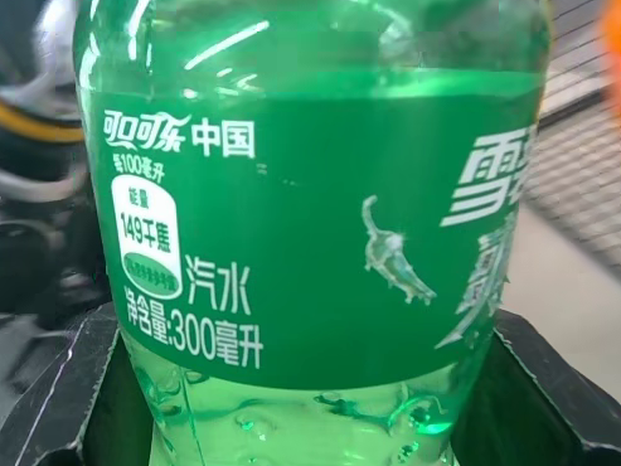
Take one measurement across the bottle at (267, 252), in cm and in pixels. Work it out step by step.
Real span ≈ 5.0 cm
Opposite edges: (106, 252), (508, 252)
Span in pixels = 508 − 106 = 402 px
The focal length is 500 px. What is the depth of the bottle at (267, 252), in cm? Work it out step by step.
Distance from the camera = focal length × real span / span in pixels = 500 × 5.0 / 402 = 6.2 cm
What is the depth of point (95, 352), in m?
0.07
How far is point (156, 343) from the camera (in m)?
0.06
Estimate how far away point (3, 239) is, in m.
0.27
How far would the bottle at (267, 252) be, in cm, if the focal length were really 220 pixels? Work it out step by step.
Distance from the camera = focal length × real span / span in pixels = 220 × 5.0 / 402 = 2.7 cm
